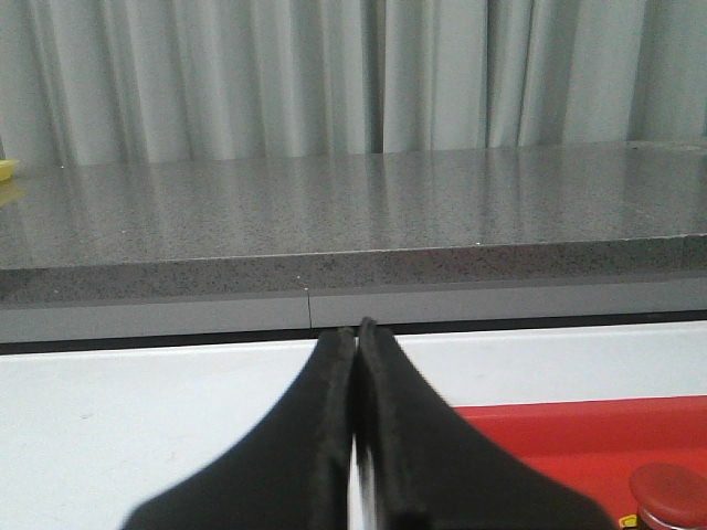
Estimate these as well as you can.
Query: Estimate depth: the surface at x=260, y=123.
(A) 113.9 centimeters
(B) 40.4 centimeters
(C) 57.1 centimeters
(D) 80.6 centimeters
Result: (A)
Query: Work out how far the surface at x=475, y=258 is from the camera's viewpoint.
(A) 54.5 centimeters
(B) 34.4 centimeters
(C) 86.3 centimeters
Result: (A)
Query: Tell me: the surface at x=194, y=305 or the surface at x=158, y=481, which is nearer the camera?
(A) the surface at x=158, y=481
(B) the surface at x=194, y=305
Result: (A)
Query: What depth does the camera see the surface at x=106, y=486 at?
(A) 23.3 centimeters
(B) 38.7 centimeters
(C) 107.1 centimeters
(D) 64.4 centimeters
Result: (B)
